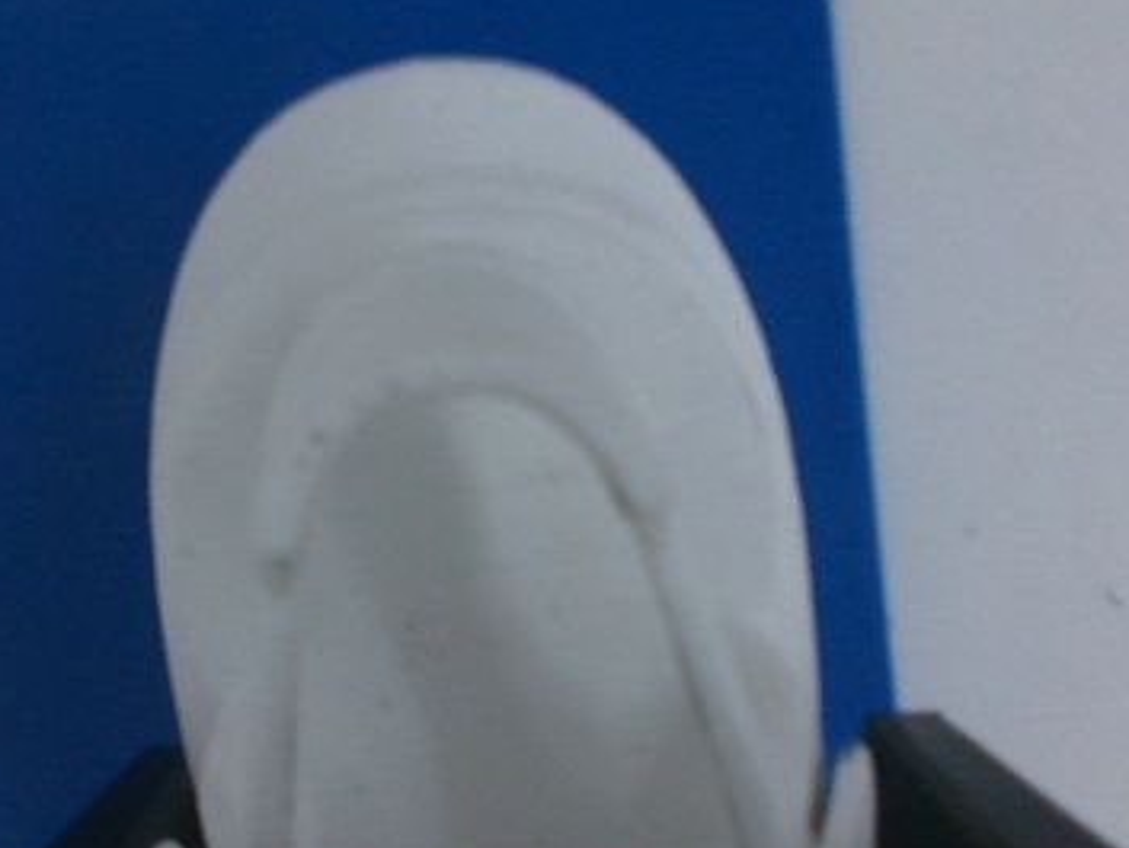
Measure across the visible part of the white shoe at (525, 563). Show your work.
Actual span ≈ 7.3 cm
Edge pixels: (158, 566), (804, 561)
Span in pixels = √((804 - 158)² + (566 - 561)²) = 646 px
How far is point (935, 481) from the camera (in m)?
0.17
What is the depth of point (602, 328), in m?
0.14
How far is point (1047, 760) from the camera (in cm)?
17.7
